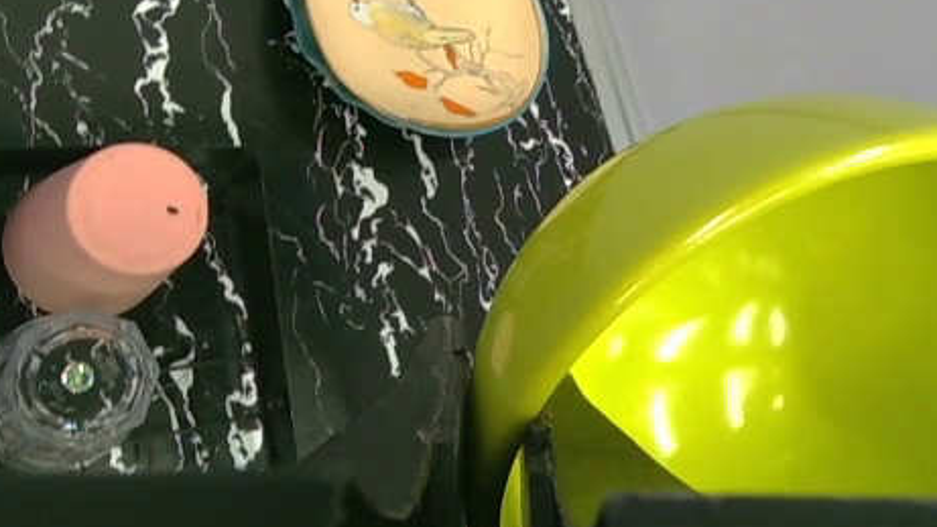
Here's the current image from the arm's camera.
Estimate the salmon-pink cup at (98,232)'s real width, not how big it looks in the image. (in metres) 0.069 metres.
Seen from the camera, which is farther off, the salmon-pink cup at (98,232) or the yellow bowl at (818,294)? The salmon-pink cup.
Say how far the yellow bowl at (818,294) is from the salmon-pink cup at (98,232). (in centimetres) 30.4 centimetres.
